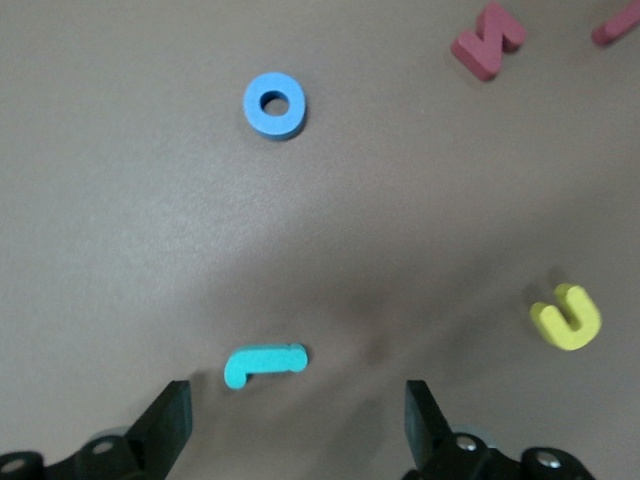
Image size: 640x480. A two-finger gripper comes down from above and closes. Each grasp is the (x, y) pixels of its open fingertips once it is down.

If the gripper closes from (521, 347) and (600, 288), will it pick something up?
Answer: Yes

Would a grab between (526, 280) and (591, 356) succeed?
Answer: Yes

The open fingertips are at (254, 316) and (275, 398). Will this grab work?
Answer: Yes

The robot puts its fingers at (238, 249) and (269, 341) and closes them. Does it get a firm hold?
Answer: No

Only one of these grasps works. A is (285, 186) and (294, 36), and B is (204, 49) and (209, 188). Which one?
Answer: A

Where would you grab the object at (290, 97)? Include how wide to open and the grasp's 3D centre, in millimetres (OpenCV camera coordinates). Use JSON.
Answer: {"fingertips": [[218, 116], [330, 104]], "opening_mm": 47, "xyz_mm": [-20, -56, 160]}

